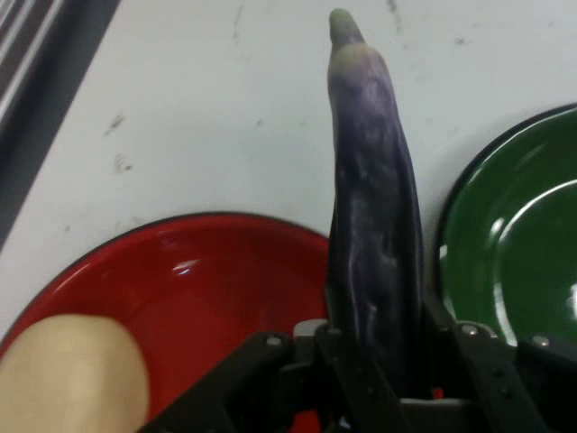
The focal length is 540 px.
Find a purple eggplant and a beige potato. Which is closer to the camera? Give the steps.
Purple eggplant: pixel (375, 250), depth ≈ 16.0 cm
Beige potato: pixel (75, 376), depth ≈ 24.5 cm
Compare the depths: 16.0 < 24.5
Closer to the camera: purple eggplant
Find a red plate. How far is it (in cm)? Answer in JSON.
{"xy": [195, 283], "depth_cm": 31.8}
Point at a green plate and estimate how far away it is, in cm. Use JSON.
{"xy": [508, 250], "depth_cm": 30.4}
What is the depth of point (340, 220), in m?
0.16
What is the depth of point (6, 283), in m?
0.35
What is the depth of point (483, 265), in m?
0.30
